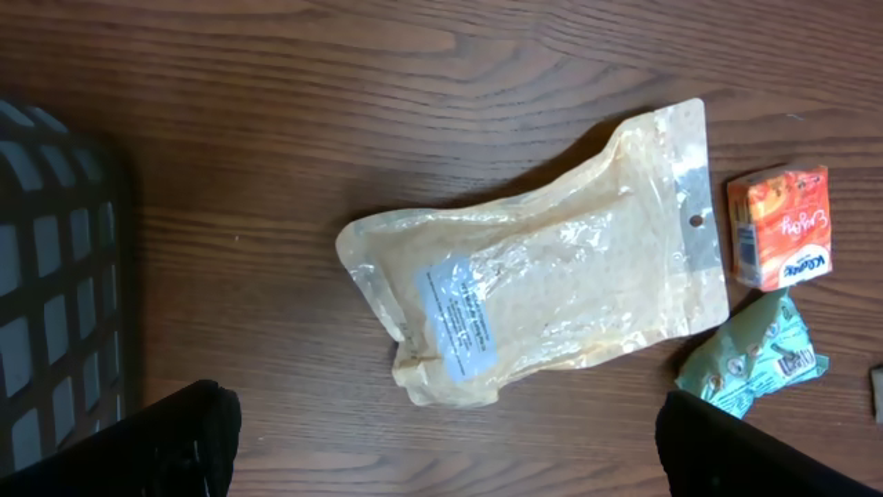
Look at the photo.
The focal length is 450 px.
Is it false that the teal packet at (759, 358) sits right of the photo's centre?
No.
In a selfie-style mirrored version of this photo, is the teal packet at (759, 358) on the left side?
Yes.
